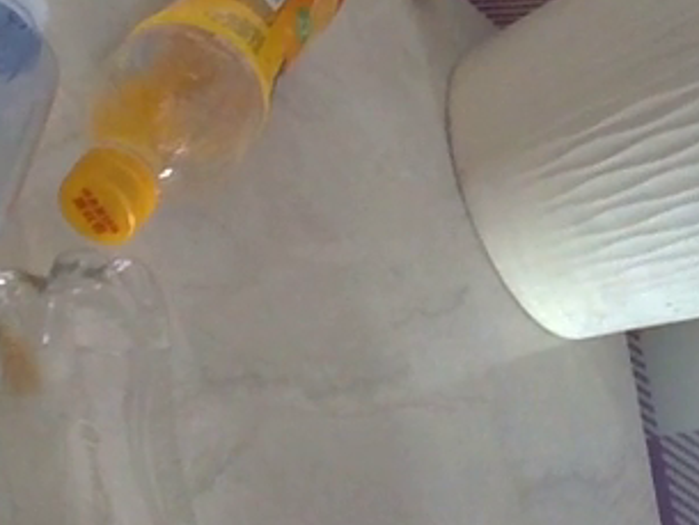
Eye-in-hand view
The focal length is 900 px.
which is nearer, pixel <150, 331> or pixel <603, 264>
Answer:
Pixel <150, 331>.
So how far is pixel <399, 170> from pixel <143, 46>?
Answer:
22.4 centimetres.
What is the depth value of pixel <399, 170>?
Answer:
53.6 centimetres.
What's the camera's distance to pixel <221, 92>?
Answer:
33.6 centimetres.
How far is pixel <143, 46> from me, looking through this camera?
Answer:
34.0 centimetres.
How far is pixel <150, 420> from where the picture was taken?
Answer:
28.2 centimetres.
